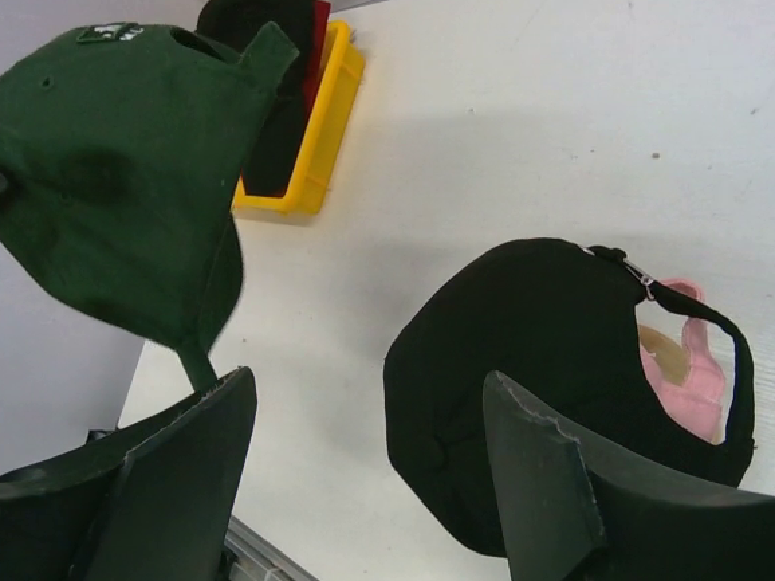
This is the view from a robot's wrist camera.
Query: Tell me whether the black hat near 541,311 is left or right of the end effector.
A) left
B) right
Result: B)
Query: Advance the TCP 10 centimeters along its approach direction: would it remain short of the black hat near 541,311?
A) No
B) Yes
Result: A)
